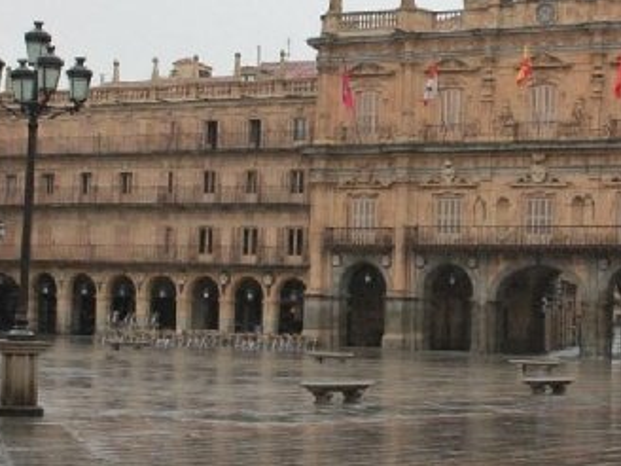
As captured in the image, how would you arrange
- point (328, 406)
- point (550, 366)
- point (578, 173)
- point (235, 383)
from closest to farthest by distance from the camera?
point (328, 406) < point (235, 383) < point (550, 366) < point (578, 173)

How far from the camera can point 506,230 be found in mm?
56759

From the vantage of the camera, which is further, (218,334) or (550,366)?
(218,334)

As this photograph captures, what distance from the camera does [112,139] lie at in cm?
6996

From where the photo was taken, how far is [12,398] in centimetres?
2043

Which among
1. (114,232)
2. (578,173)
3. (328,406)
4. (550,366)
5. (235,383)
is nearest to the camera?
(328,406)

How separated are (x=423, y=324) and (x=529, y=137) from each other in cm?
773

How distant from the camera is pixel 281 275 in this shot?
64.8m

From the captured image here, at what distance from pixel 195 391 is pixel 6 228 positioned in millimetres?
44804

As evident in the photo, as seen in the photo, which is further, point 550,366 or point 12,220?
point 12,220

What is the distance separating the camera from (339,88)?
60.2m

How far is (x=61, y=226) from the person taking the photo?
7071 centimetres

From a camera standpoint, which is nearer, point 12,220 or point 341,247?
point 341,247

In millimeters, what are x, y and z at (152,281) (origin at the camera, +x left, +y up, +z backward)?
(6307, -1914, -68784)

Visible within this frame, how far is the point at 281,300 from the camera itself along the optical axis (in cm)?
6630

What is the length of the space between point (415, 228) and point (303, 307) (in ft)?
21.1

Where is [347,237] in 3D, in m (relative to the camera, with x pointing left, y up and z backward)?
(-1.31, -0.17, -60.03)

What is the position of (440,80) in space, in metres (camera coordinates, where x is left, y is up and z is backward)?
(-4.44, 5.23, -57.87)

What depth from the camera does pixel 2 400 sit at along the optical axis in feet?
67.5

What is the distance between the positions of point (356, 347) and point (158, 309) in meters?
11.8

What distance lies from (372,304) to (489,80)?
34.6ft

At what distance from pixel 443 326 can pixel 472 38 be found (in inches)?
417

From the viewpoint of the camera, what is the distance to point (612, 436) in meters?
20.2
